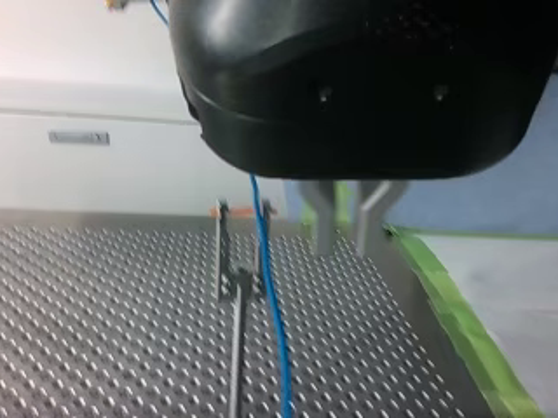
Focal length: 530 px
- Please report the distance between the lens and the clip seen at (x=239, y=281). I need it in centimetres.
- Estimated at 32.5 cm.
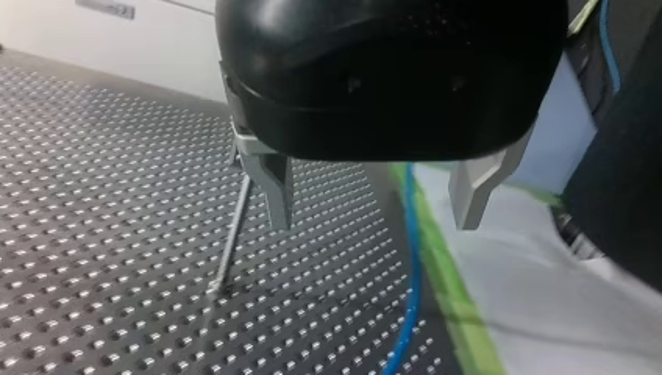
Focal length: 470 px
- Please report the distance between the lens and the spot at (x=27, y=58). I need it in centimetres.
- Estimated at 61.7 cm.
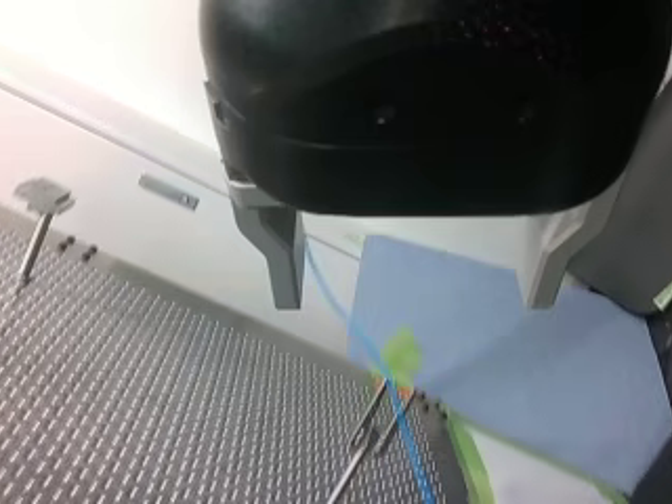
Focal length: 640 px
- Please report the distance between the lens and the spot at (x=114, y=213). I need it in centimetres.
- Estimated at 129.9 cm.
